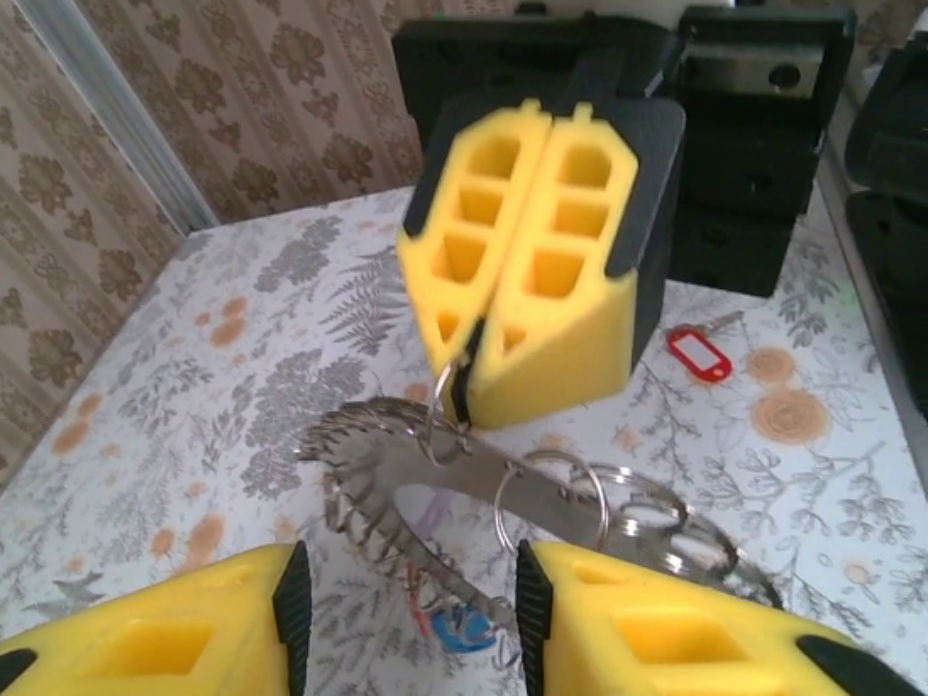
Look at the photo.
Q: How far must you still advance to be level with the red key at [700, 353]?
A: about 314 millimeters
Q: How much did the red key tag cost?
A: The photo can't show what the red key tag cost.
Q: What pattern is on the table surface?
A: It has a pattern of grey plants and orange flowers on a pale background.
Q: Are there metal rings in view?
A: Yes, there are.
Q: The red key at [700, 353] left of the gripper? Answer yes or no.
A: no
